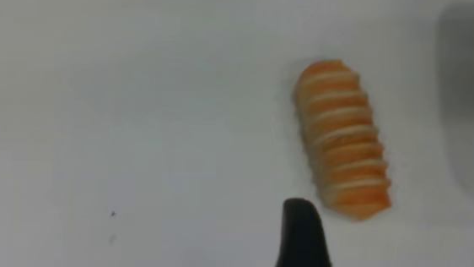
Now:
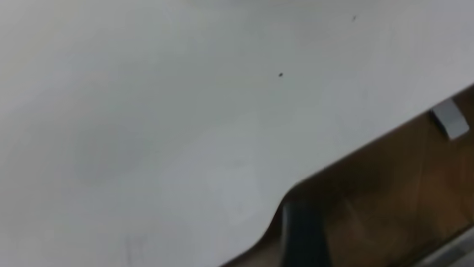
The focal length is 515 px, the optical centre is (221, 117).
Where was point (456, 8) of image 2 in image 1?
out of view
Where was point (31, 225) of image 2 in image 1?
out of view
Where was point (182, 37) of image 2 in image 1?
[356, 243]
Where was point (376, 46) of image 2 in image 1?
out of view
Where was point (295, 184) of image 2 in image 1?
out of view
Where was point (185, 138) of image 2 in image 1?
out of view
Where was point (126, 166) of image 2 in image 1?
out of view
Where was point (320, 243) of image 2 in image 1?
on the gripper
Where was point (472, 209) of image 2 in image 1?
out of view
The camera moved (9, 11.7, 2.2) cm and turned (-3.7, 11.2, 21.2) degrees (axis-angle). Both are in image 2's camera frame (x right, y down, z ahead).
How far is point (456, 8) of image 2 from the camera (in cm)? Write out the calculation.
Same point in image 1: out of view, so can't triangulate
Estimated depth ≈ 47.9 cm
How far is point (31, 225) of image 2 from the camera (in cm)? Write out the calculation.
Same point in image 1: out of view, so can't triangulate
Estimated depth ≈ 39.2 cm
